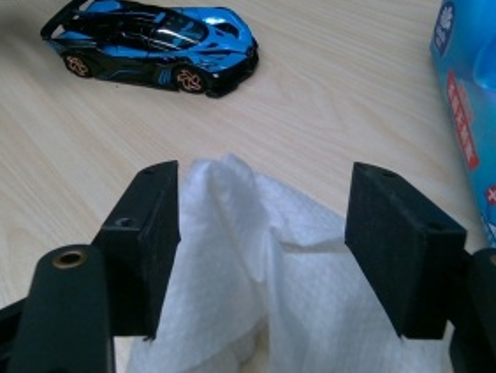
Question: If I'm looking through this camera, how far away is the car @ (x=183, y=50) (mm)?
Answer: Estimated at 246 millimetres.

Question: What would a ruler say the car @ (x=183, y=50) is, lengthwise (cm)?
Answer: About 15.4 centimetres.

